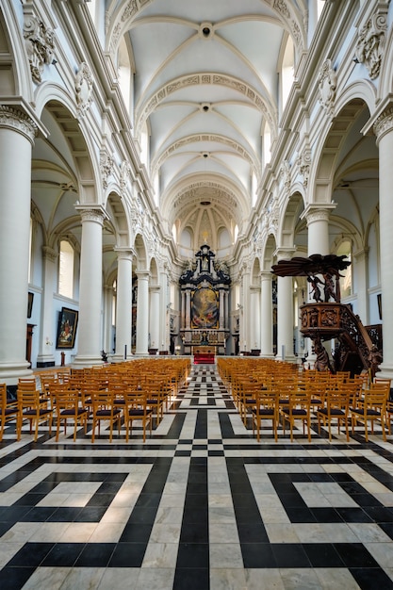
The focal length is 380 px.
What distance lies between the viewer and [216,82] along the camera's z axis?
2195 centimetres

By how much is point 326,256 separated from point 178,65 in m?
15.4

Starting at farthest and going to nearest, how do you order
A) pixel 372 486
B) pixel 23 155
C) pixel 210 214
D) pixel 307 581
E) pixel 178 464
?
1. pixel 210 214
2. pixel 23 155
3. pixel 178 464
4. pixel 372 486
5. pixel 307 581

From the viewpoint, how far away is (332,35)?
449 inches

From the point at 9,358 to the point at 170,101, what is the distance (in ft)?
67.3

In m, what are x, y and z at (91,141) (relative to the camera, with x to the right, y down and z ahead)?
(-3.63, -5.31, 13.19)

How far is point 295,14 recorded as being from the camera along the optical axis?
14.5 m

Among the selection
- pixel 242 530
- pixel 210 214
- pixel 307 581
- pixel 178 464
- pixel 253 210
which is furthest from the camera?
pixel 210 214

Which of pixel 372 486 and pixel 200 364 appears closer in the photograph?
pixel 372 486

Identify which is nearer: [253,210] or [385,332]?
[385,332]

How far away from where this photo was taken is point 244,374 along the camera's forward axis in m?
10.4

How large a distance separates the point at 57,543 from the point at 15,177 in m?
7.03

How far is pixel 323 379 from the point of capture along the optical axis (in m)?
8.79

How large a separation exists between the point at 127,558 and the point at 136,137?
66.3ft

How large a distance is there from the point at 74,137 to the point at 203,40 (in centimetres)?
1093

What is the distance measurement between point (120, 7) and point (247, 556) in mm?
17657

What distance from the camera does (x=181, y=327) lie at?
42531 millimetres

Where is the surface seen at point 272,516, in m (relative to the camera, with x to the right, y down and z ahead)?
(0.70, 2.04, 3.50)

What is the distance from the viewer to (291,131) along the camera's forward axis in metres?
16.6

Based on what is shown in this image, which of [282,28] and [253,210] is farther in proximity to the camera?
[253,210]

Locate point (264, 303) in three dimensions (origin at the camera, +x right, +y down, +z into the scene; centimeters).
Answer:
(443, 52, 2481)

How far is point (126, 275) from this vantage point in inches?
757

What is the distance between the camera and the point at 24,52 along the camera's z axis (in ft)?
26.3
